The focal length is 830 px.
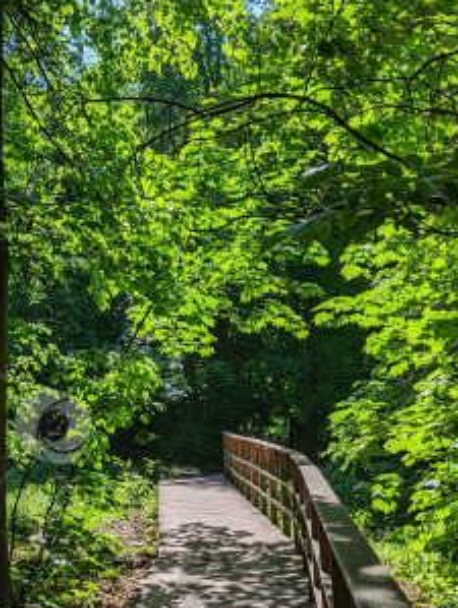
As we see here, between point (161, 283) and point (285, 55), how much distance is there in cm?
317

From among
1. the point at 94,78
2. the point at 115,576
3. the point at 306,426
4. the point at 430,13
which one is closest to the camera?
the point at 430,13

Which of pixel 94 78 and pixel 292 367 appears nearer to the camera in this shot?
pixel 94 78

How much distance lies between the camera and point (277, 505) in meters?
10.9

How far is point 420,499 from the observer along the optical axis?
5.19 metres

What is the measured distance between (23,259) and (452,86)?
3592 mm

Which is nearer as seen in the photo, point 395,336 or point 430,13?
point 430,13

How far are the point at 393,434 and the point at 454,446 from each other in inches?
30.8

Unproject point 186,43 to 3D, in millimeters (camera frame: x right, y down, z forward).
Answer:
(-389, -2318, 7330)

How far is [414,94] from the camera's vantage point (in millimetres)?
4787

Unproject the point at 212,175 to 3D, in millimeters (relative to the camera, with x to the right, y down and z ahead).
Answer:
(-177, -1308, 8427)

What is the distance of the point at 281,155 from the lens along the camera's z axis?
4.94 m

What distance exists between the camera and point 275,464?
11176 mm

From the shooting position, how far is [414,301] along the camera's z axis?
663 centimetres

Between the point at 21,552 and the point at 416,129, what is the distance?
19.6 ft

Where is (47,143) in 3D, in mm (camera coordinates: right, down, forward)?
(-1706, -1509, 7641)

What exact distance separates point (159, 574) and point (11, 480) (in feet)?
17.7

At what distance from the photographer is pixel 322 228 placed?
226cm

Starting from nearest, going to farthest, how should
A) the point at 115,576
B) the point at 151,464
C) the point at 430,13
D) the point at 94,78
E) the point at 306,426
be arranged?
the point at 430,13, the point at 94,78, the point at 115,576, the point at 151,464, the point at 306,426

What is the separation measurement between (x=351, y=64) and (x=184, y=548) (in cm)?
781

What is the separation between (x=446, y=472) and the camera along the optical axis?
525 centimetres

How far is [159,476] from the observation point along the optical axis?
2289 cm

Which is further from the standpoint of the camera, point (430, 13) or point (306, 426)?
point (306, 426)
